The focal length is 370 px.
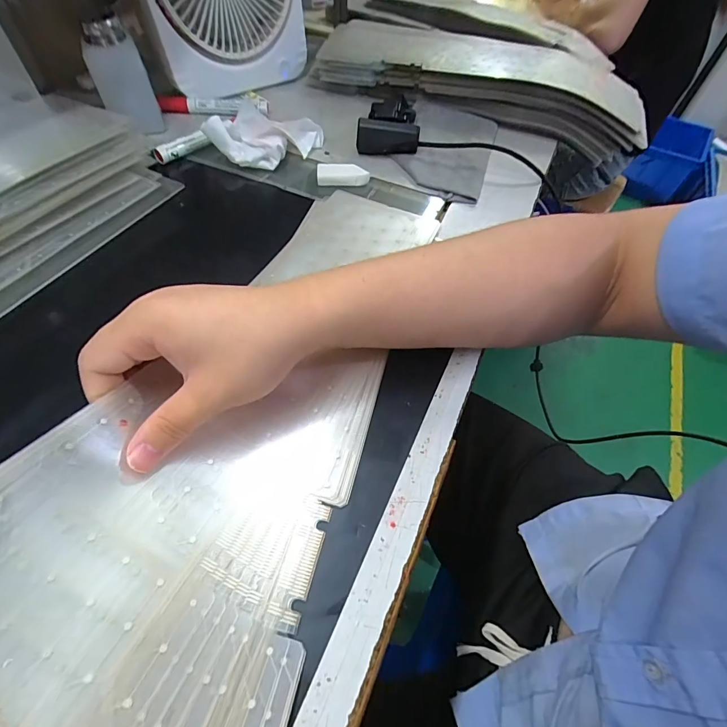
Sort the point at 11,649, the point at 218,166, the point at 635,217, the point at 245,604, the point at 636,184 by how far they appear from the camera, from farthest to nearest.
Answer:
1. the point at 636,184
2. the point at 218,166
3. the point at 635,217
4. the point at 245,604
5. the point at 11,649

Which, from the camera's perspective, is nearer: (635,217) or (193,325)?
(193,325)

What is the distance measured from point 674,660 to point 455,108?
579 mm

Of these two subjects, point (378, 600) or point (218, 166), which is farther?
point (218, 166)

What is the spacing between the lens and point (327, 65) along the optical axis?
49.2 centimetres

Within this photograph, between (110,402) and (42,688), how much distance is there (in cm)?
11.7

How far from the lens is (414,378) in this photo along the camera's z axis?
0.27m

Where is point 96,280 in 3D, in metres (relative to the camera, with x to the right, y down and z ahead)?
(-0.264, -0.082, 0.370)

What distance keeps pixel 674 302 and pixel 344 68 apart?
0.49 m

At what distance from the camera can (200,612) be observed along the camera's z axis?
17.2 centimetres

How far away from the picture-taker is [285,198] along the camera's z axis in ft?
1.32

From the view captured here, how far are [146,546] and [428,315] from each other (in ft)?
0.64

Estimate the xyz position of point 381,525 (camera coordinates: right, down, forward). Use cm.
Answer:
(1.0, 9.2, 21.2)

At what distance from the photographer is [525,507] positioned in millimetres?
429

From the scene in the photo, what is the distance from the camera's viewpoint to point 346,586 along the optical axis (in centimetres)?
19.5

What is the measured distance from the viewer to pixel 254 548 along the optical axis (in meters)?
0.20

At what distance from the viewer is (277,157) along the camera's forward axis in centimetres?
40.0

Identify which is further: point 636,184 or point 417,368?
point 636,184

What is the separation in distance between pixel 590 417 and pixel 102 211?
4.605ft

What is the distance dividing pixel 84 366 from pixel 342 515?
157 millimetres

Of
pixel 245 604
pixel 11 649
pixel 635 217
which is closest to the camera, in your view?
pixel 11 649

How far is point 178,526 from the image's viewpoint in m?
0.19

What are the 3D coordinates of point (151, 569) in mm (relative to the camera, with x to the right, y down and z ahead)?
(-99, 96, 174)
